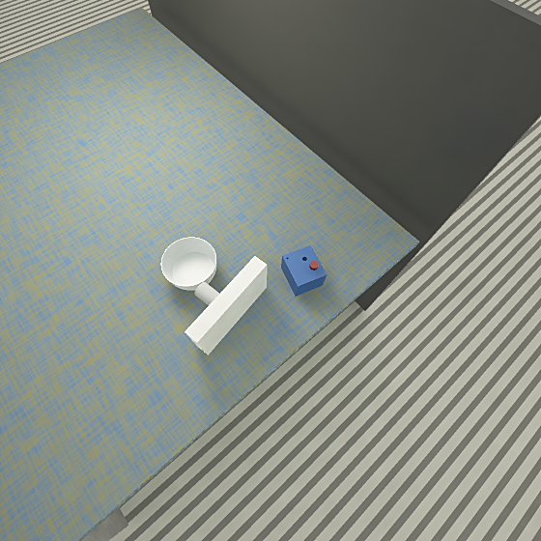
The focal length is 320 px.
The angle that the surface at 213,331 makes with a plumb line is 1 degree.
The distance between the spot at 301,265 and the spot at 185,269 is 271 millimeters.
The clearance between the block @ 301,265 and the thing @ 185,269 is 144 millimeters.
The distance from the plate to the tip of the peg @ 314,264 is 11 millimeters.
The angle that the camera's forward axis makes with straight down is 25 degrees.
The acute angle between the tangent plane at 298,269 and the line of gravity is 90 degrees.
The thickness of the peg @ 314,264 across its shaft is 18 millimeters.
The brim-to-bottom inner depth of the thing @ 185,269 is 50 millimeters.
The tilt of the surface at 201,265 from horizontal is 0 degrees.
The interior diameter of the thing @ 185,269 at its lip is 118 millimeters.
